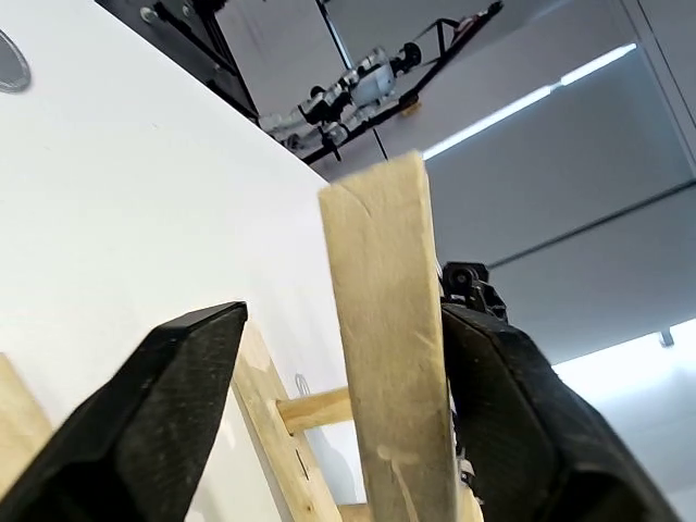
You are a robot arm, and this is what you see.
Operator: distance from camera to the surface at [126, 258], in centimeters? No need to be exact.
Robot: The camera is 24 centimeters from the surface at [126, 258].
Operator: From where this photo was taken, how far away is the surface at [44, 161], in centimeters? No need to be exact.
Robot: Roughly 21 centimeters.
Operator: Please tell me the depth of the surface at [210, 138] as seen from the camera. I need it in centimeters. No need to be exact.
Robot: The depth is 43 centimeters.
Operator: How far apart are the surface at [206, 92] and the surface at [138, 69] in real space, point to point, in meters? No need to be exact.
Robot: Approximately 0.14 meters.
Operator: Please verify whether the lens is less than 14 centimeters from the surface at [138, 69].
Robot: no
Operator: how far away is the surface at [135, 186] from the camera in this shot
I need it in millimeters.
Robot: Estimated at 278 millimeters.
